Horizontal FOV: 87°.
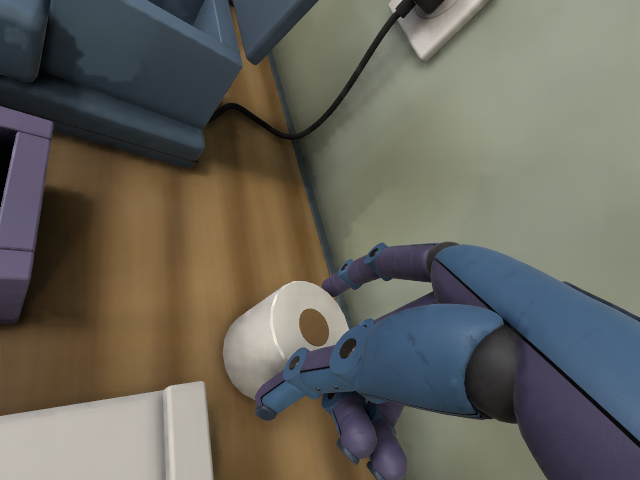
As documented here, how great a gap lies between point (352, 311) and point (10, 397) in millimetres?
231

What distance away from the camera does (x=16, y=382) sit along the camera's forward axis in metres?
0.14

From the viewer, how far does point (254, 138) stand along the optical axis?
0.35 metres

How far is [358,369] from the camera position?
0.11 meters

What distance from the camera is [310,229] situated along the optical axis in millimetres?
332

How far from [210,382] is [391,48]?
319 mm

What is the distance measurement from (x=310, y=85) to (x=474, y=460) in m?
0.39

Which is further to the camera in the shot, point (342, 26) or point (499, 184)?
point (342, 26)

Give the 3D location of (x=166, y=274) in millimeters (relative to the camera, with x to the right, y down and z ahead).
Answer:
(-97, 22, 212)

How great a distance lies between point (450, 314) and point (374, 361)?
0.03 m

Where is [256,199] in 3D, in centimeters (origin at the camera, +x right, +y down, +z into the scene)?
(-5.7, -3.7, 30.2)

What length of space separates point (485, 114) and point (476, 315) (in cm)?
20.8

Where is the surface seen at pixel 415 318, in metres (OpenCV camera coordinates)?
(0.027, 0.022, 0.095)

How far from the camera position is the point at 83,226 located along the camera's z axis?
0.19 meters

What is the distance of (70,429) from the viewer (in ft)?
0.39

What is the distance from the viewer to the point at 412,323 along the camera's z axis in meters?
0.09

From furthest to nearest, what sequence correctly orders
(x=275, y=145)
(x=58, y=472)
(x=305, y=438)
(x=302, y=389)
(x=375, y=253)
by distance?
(x=275, y=145) → (x=305, y=438) → (x=375, y=253) → (x=302, y=389) → (x=58, y=472)

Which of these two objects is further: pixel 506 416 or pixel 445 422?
pixel 445 422

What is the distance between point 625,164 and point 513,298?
0.16 m

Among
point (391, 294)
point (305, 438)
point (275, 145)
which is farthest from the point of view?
point (275, 145)

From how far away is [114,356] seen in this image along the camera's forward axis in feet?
0.56

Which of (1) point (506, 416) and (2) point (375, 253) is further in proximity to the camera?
(2) point (375, 253)

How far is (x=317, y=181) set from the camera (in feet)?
1.21
